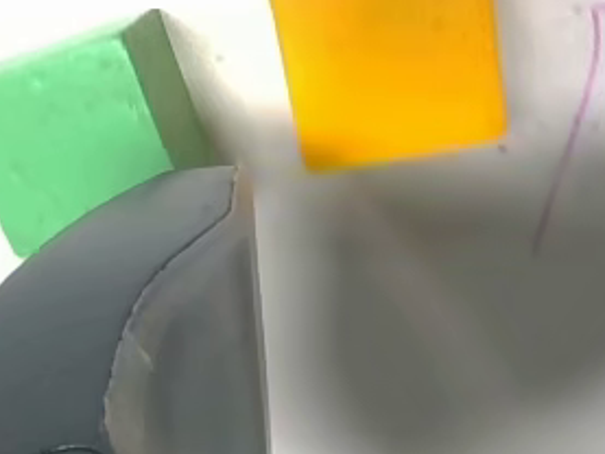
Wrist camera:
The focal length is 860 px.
Prompt: Estimate the camera's range to the green cube at (68, 121). I need it in millimetres.
Response: 168 millimeters

Prompt: Where along the depth axis is the yellow cube at (389, 42), counting from the camera? I need it in millimetres.
Response: 162 millimeters

Prompt: how far away is the spot at pixel (343, 359) from the camera in this shot
I need it in millimetres.
Response: 235 millimeters

Prompt: Looking at this photo, is the spot at pixel (282, 232) or the spot at pixel (62, 330) farther from where the picture was taken?
Response: the spot at pixel (282, 232)

